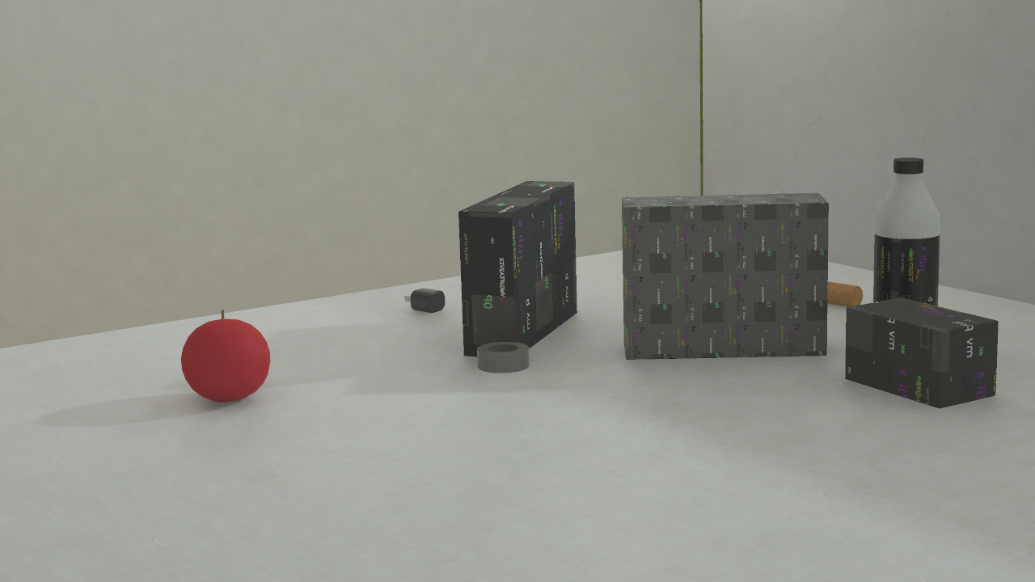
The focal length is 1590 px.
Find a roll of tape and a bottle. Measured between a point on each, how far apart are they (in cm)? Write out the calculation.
Roll of tape: at (503, 357), depth ≈ 158.7 cm
Bottle: at (906, 238), depth ≈ 161.8 cm
Difference across the image ≈ 42.7 cm
Depth difference = 161.8 − 158.7 = 3.1 cm
Total distance = √(difference across the image² + depth difference²) = √(42.7² + 3.1²) = 42.8 cm
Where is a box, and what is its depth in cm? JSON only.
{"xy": [517, 264], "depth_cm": 163.5}
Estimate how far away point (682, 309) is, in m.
1.61
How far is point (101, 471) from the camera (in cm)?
132.3
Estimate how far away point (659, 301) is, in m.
1.61
